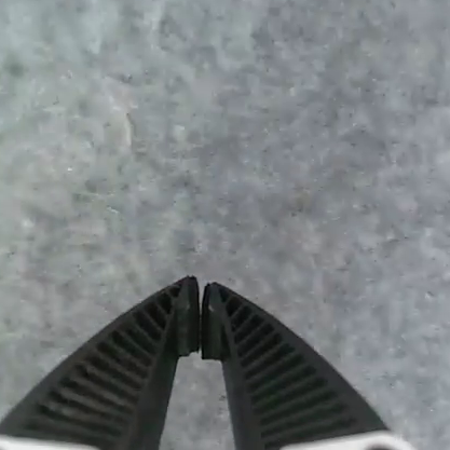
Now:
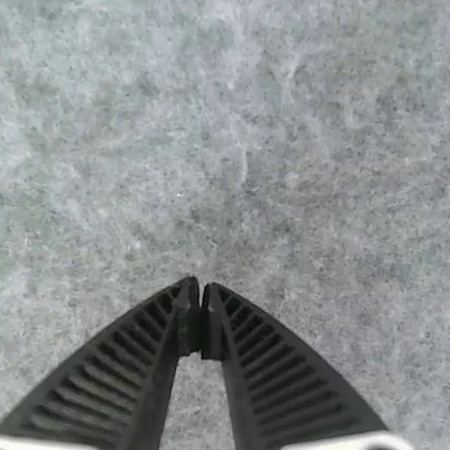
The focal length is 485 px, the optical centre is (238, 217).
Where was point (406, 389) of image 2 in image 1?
[335, 318]
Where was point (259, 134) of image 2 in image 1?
[137, 93]
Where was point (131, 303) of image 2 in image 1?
[44, 284]
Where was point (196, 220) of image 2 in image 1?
[92, 191]
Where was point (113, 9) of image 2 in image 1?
out of view
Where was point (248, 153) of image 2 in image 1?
[130, 114]
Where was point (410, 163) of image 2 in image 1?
[298, 94]
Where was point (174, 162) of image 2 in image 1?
[57, 137]
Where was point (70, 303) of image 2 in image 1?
out of view
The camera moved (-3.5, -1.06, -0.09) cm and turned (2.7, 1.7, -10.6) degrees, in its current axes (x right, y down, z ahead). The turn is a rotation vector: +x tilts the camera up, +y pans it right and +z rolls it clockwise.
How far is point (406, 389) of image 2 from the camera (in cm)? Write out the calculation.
In image 1: (335, 318)
Lens distortion: small
With the camera's turn undone = (335, 318) rotated by (-2.7, -1.7, 10.6) degrees = (299, 356)
Parallax in x = 299 - 406 = -107 px
Pixels from centre = 299 - 238 = 61 px
Depth = (focal length * move right - pixels from centre * move ahead) / parallax = (485 * (-3.5) - 61 * (-0.09)) / (-107) = (-1697.5 - (-5.49)) / (-107) = -1692.01 / (-107) = 15.8 cm
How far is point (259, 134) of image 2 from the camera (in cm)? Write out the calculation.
In image 1: (137, 93)
Lens distortion: small
With the camera's turn undone = (137, 93) rotated by (-2.7, -1.7, 10.6) degrees = (146, 99)
Parallax in x = 146 - 259 = -113 px
Pixels from centre = 146 - 238 = -92 px
Depth = (focal length * move right - pixels from centre * move ahead) / parallax = (485 * (-3.5) - (-92) * (-0.09)) / (-113) = (-1697.5 - 8.28) / (-113) = -1705.78 / (-113) = 15.1 cm
